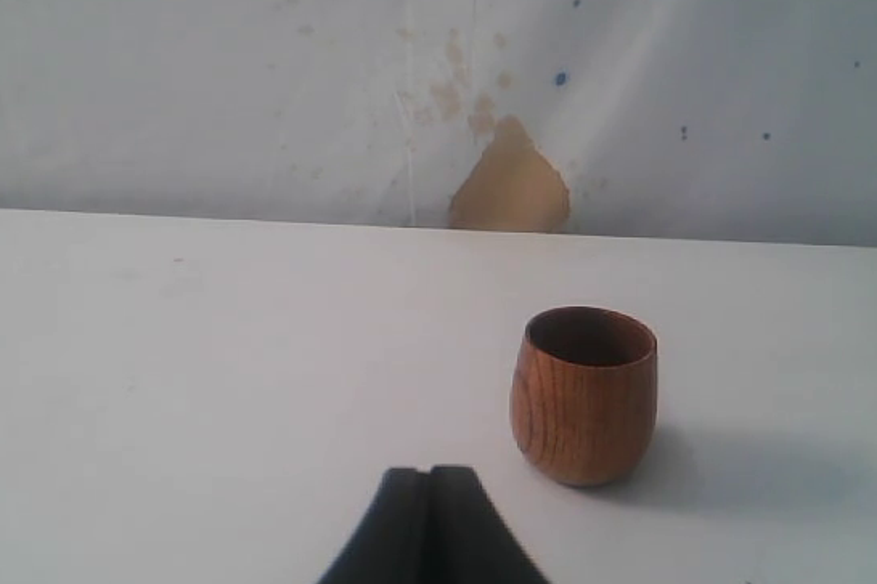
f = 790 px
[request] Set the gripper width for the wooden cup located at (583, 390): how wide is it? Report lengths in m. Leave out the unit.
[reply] 0.072
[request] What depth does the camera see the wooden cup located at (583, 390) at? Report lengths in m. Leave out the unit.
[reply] 0.381
